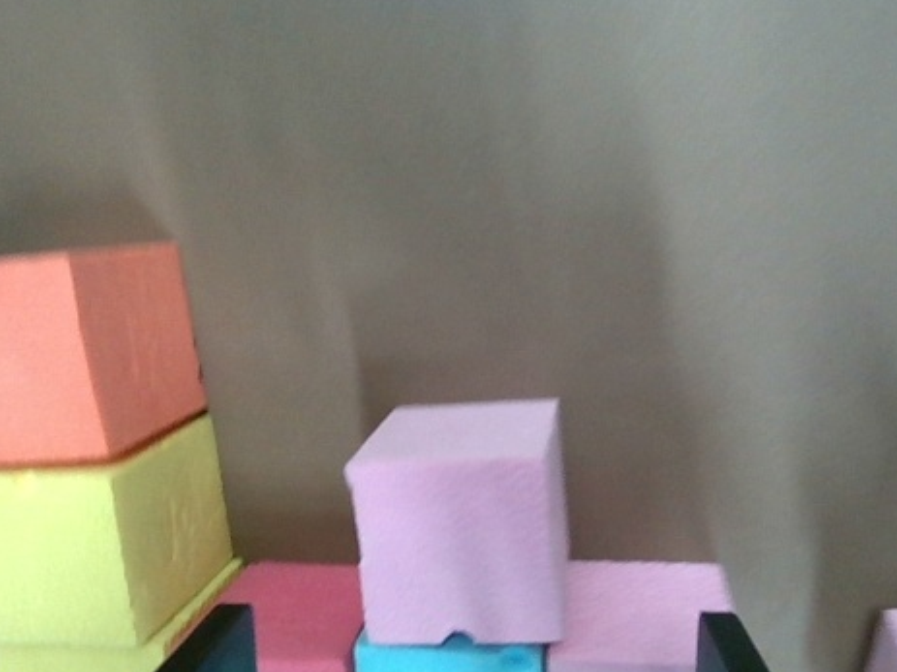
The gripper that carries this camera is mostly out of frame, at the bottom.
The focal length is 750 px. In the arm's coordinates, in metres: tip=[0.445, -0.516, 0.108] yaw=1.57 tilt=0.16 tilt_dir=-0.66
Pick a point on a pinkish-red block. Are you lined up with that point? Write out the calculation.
Pinkish-red block: pixel (57, 357)
Spot straight below the gripper: (506, 547)
Offset right in the image ≈ -0.132 m
Offset up in the image ≈ 0.054 m
Image right, in the arm's axes = (cos(yaw), sin(yaw)) = (cos(1.57), sin(1.57)) = (0.001, 1.000)
Image up, in the arm's axes = (-sin(yaw), cos(yaw)) = (-1.000, 0.001)
Move = offset right × image right + offset up × image up = -0.132 × (0.001, 1.000) + 0.054 × (-1.000, 0.001) = (-0.054, -0.132) m
New position = tip + move = (0.445, -0.516) + (-0.054, -0.132) = (0.391, -0.648) m
Distance to move = √((-0.054)² + (-0.132)²) = 0.143 m
Lined up (within 0.02 m)? 0.143 ≥ 0.02, so no
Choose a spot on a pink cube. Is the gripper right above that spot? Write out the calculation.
Pink cube: pixel (456, 485)
Spot straight below the gripper: (506, 547)
Offset right in the image ≈ -0.013 m
Offset up in the image ≈ 0.019 m
Image right, in the arm's axes = (cos(yaw), sin(yaw)) = (cos(1.57), sin(1.57)) = (0.001, 1.000)
Image up, in the arm's axes = (-sin(yaw), cos(yaw)) = (-1.000, 0.001)
Move = offset right × image right + offset up × image up = -0.013 × (0.001, 1.000) + 0.019 × (-1.000, 0.001) = (-0.019, -0.013) m
New position = tip + move = (0.445, -0.516) + (-0.019, -0.013) = (0.426, -0.529) m
Distance to move = √((-0.019)² + (-0.013)²) = 0.023 m
Lined up (within 0.02 m)? 0.023 ≥ 0.02, so no
